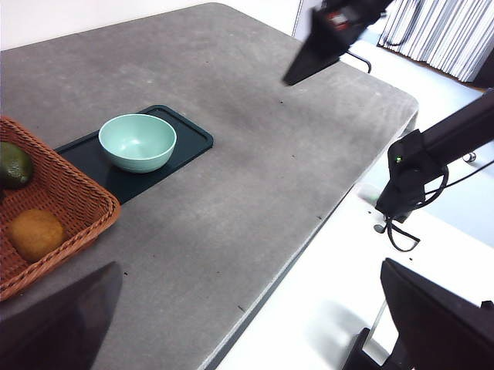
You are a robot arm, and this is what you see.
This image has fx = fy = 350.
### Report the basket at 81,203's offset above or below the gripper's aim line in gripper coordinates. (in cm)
The TCP, moving up or down in gripper coordinates to center on the basket at 81,203, needs to go 12.5 centimeters down.

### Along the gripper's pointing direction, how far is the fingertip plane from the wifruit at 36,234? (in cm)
Close to 26.8 centimeters.

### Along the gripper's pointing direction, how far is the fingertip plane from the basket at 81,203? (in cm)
Close to 34.5 centimeters.

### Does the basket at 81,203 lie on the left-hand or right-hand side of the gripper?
Left, judging by the image.

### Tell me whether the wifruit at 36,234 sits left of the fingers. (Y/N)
Y

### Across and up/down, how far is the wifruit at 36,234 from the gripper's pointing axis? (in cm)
The gripper should go 25.9 centimeters left and 13.1 centimeters down.

